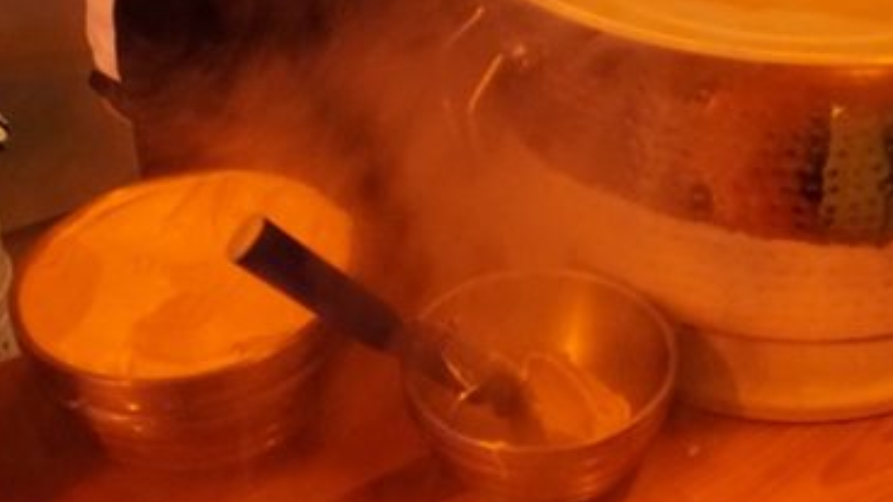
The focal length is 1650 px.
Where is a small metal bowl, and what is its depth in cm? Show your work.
Location: (195, 394)
Endpoints: (98, 200), (251, 457)
Size in the image = sqrt((251 - 98)^2 + (457 - 200)^2) = 299 px
Real size: about 16.0 cm
Depth = focal length * real size / size in the image = 1650 * 16.0 / 299 = 88.3 cm
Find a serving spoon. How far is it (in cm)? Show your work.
Location: (374, 316)
Endpoints: (234, 234), (525, 406)
Size in the image = sqrt((525 - 234)^2 + (406 - 234)^2) = 338 px
Real size: about 17.5 cm
Depth = focal length * real size / size in the image = 1650 * 17.5 / 338 = 85.4 cm
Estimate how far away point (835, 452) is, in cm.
93.0
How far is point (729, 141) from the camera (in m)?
0.833
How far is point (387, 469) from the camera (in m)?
0.912
